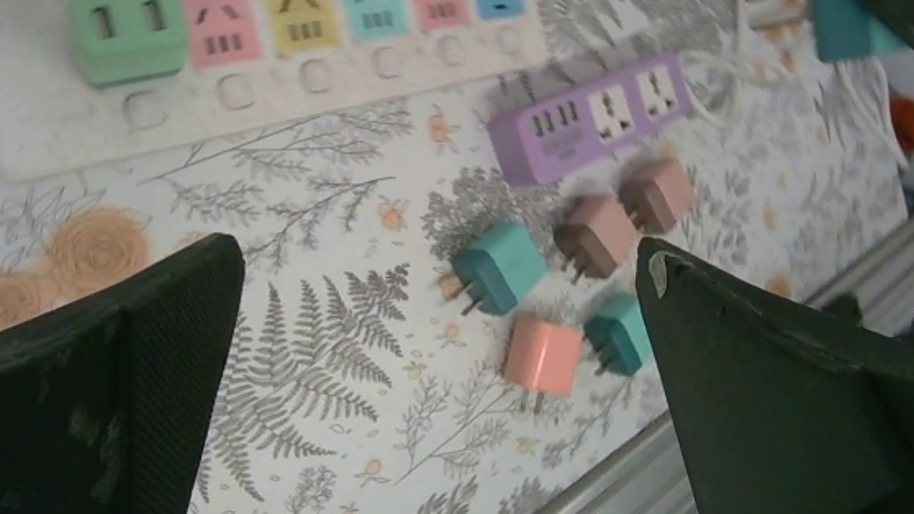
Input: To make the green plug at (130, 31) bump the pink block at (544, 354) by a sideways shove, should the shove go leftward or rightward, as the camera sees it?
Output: rightward
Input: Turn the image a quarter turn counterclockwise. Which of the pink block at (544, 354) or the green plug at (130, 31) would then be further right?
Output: the pink block
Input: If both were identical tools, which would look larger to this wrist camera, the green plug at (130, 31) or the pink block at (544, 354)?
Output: the green plug
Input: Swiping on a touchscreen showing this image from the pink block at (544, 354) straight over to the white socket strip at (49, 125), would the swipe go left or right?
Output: left
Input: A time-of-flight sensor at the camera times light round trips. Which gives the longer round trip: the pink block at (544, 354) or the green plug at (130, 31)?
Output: the pink block
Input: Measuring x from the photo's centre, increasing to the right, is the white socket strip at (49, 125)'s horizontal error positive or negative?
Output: negative
